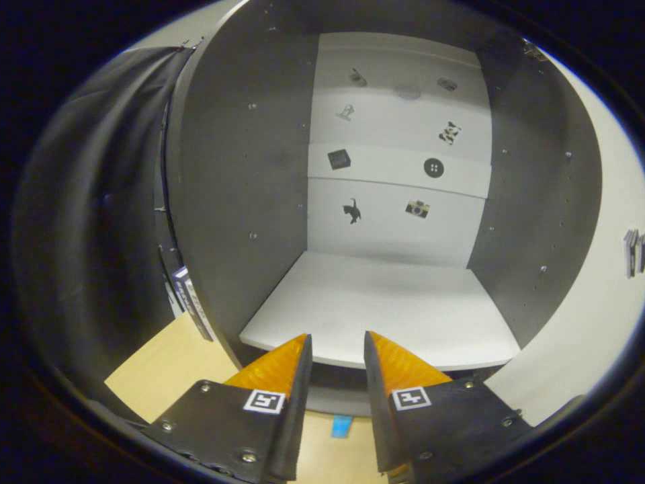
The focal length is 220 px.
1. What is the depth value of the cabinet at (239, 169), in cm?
20.2 centimeters.
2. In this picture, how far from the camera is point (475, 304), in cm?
26.7 centimeters.
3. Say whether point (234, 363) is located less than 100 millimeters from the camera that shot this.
No.
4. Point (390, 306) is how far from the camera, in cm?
27.5 centimeters.
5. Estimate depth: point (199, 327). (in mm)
520 millimeters.
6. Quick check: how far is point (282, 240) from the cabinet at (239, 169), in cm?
15.4 centimeters.
